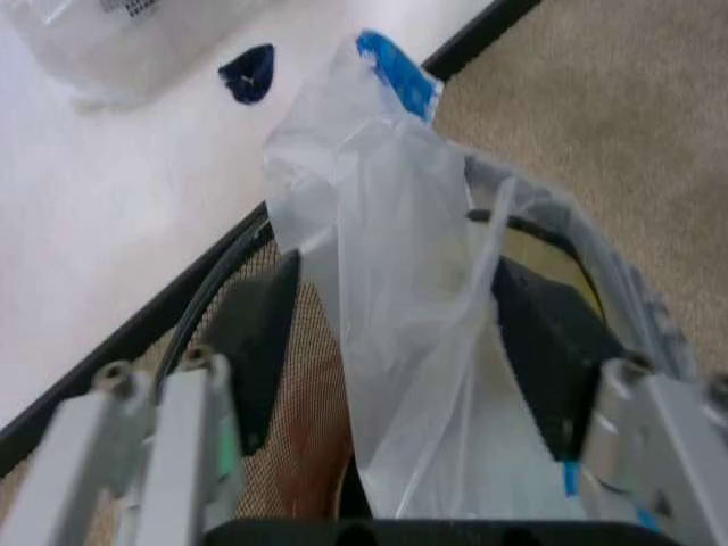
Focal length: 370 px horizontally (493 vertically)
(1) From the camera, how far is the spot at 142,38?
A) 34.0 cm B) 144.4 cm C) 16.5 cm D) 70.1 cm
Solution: A
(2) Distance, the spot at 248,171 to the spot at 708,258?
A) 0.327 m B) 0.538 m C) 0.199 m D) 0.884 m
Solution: B
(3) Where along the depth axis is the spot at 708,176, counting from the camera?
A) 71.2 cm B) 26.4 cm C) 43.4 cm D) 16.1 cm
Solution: C
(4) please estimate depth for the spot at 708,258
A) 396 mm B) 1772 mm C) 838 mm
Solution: A
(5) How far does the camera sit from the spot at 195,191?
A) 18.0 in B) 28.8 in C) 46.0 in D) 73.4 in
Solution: A
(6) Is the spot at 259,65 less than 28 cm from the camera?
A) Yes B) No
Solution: B
